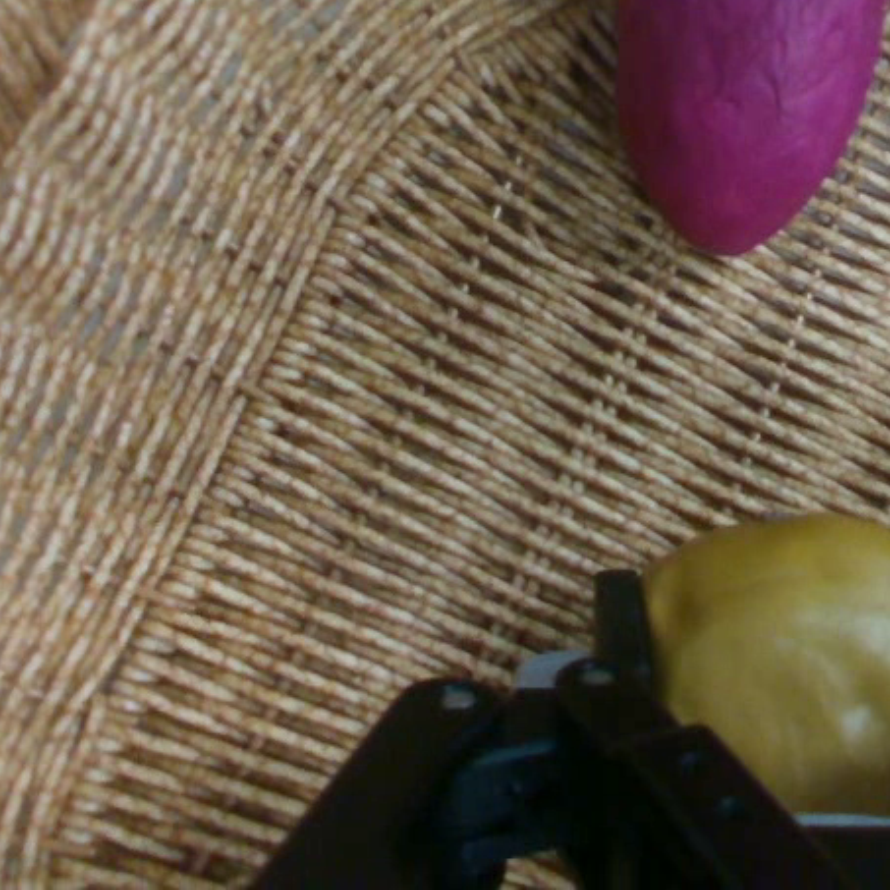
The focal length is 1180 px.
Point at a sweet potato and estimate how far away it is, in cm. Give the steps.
Pixel: (749, 75)
Endpoints: (617, 102), (863, 102)
Size in the image = 863 - 617 = 246 px
True size ~ 4.2 cm
Distance = focal length * true size / size in the image = 1180 * 4.2 / 246 = 20.1 cm
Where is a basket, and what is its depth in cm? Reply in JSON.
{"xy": [256, 439], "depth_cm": 21.7}
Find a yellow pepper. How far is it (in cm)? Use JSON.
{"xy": [818, 659], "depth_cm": 14.6}
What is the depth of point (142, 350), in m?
0.207
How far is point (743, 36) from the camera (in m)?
0.192
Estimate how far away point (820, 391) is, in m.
0.229
